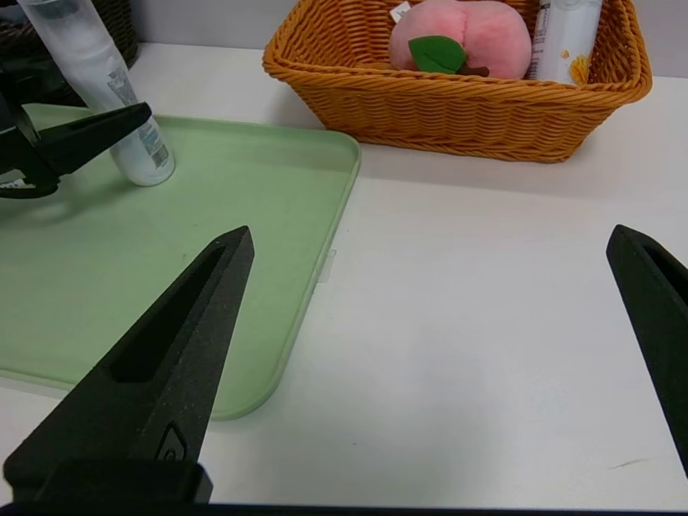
Q: Let me check the distance from the point at [483, 345] to the point at [122, 370]. (Unit: centimetres)
A: ~24 cm
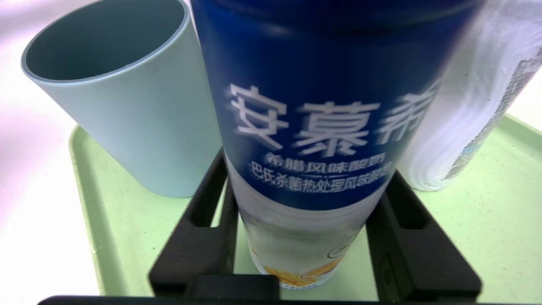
Q: Let me check the distance from the point at [235, 290] to the point at [427, 175]. (Unit: centimetres)
A: ~13 cm
